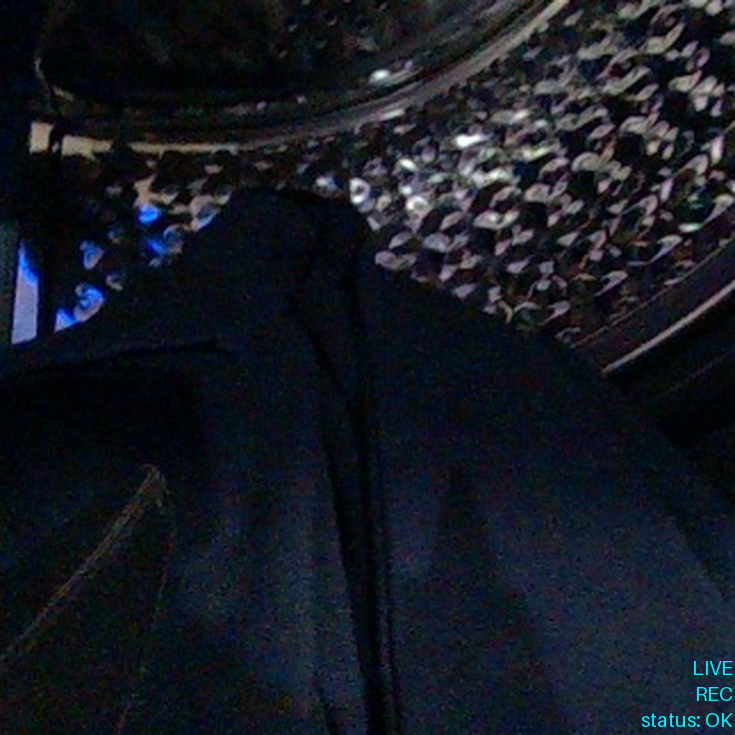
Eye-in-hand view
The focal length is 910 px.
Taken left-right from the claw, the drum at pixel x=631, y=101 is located 89 mm to the right.
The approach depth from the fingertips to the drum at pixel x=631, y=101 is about 407 mm.
